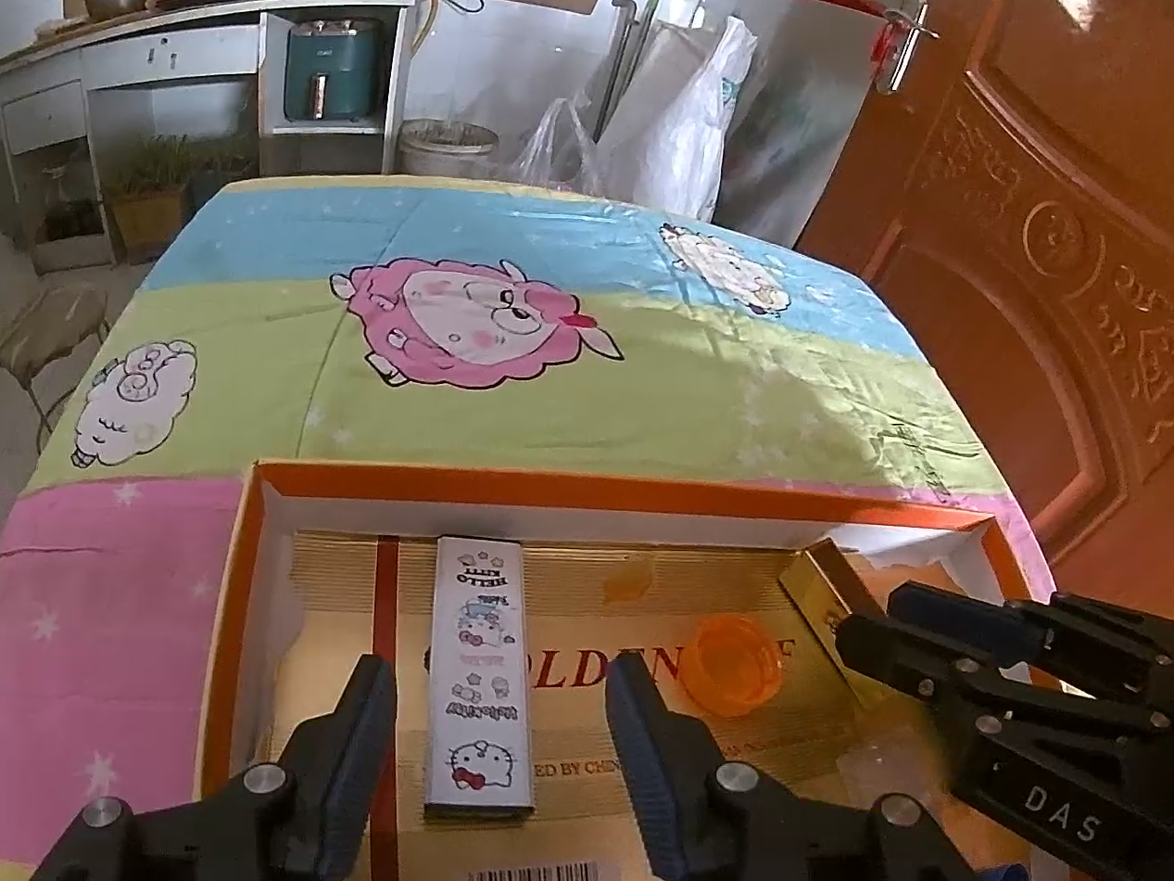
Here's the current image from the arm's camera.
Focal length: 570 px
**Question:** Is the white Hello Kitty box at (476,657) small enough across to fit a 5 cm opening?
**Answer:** Yep

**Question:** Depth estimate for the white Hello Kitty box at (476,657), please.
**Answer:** 13.7 cm

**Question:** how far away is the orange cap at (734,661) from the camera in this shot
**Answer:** 15.6 cm

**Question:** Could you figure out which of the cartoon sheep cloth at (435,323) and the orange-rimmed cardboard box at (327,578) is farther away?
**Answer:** The cartoon sheep cloth

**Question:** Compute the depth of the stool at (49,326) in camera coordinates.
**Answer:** 72.0 cm

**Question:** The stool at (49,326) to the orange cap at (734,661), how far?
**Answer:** 110.8 cm

